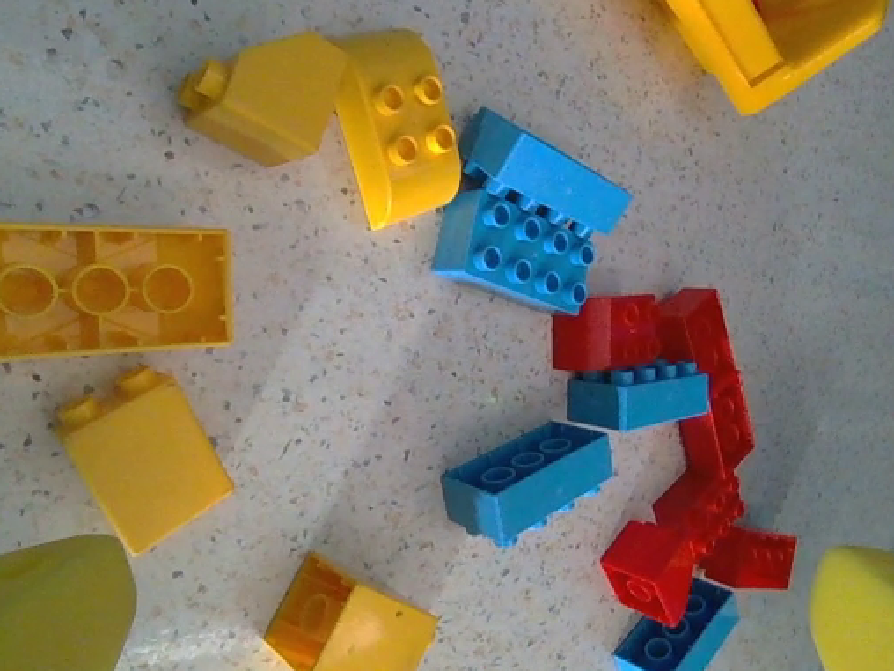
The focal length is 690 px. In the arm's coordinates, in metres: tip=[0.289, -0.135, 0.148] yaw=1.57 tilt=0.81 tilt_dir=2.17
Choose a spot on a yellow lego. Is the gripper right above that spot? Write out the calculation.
Yellow lego: pixel (148, 464)
Spot straight below the gripper: (177, 435)
Gap right in the picture ≈ -0.008 m
Gap up in the picture ≈ -0.007 m
Picture right, in the arm's axes = (cos(yaw), sin(yaw)) = (cos(1.57), sin(1.57)) = (0.001, 1.000)
Picture up, in the arm's axes = (-sin(yaw), cos(yaw)) = (-1.000, 0.001)
Move = gap right × picture right + gap up × picture up = -0.008 × (0.001, 1.000) + (-0.007) × (-1.000, 0.001) = (0.007, -0.008) m
New position = tip + move = (0.289, -0.135) + (0.007, -0.008) = (0.296, -0.143) m
Length of the move = √(0.007² + (-0.008)²) = 0.011 m
Lined up (within 0.02 m)? 0.011 < 0.02, so yes
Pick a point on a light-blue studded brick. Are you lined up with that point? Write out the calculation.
Light-blue studded brick: pixel (500, 152)
Spot straight below the gripper: (177, 435)
Gap right in the picture ≈ 0.106 m
Gap up in the picture ≈ 0.088 m
Picture right, in the arm's axes = (cos(yaw), sin(yaw)) = (cos(1.57), sin(1.57)) = (0.001, 1.000)
Picture up, in the arm's axes = (-sin(yaw), cos(yaw)) = (-1.000, 0.001)
Move = gap right × picture right + gap up × picture up = 0.106 × (0.001, 1.000) + 0.088 × (-1.000, 0.001) = (-0.088, 0.106) m
New position = tip + move = (0.289, -0.135) + (-0.088, 0.106) = (0.201, -0.029) m
Length of the move = √((-0.088)² + 0.106²) = 0.138 m
Lined up (within 0.02 m)? 0.138 ≥ 0.02, so no
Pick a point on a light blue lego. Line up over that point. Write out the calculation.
Light blue lego: pixel (504, 494)
Spot straight below the gripper: (177, 435)
Gap right in the picture ≈ 0.107 m
Gap up in the picture ≈ -0.032 m
Picture right, in the arm's axes = (cos(yaw), sin(yaw)) = (cos(1.57), sin(1.57)) = (0.001, 1.000)
Picture up, in the arm's axes = (-sin(yaw), cos(yaw)) = (-1.000, 0.001)
Move = gap right × picture right + gap up × picture up = 0.107 × (0.001, 1.000) + (-0.032) × (-1.000, 0.001) = (0.032, 0.107) m
New position = tip + move = (0.289, -0.135) + (0.032, 0.107) = (0.321, -0.028) m
Length of the move = √(0.032² + 0.107²) = 0.112 m
Lined up to begin with (within 0.02 m)? 0.112 ≥ 0.02, so no
